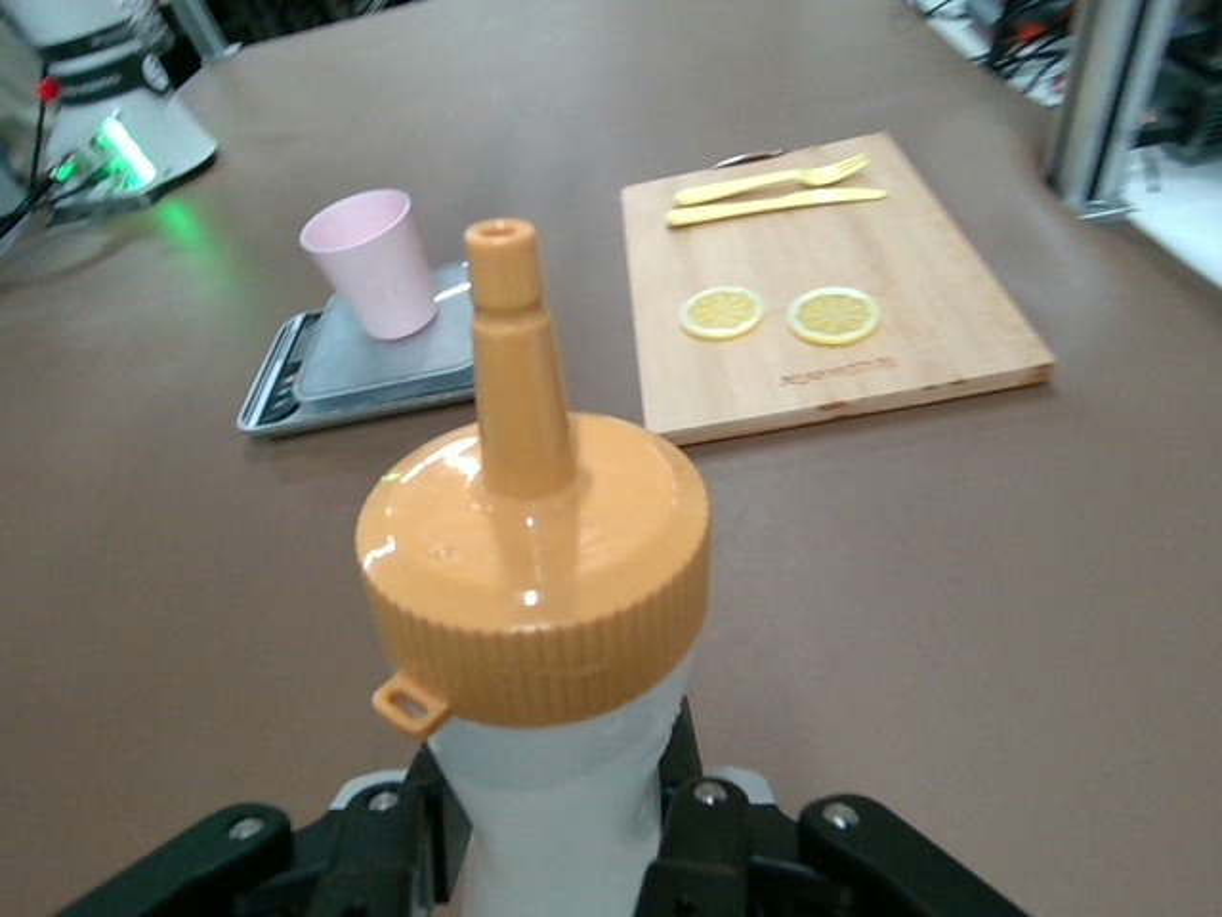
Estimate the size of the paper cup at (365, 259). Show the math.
Real size ≈ 10.2 cm
Endpoints: (348, 198), (387, 338)
Apparent size = √((387 - 348)² + (338 - 198)²) = 145 px
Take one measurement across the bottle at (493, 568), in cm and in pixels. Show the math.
Real size ≈ 4.7 cm
Endpoints: (361, 568), (705, 568)
Apparent size = 705 - 361 = 344 px
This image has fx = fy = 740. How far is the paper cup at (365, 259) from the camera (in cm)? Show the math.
Depth = focal length × real size / apparent size = 740 × 10.2 / 145 = 52.1 cm
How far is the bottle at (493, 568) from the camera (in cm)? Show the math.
Depth = focal length × real size / apparent size = 740 × 4.7 / 344 = 10.1 cm
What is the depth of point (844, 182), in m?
0.60
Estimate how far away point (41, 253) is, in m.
0.93
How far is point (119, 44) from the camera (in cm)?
90.2
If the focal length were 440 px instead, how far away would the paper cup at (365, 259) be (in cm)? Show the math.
Depth = focal length × real size / apparent size = 440 × 10.2 / 145 = 31.0 cm
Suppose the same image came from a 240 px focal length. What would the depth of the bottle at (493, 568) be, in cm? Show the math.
Depth = focal length × real size / apparent size = 240 × 4.7 / 344 = 3.3 cm
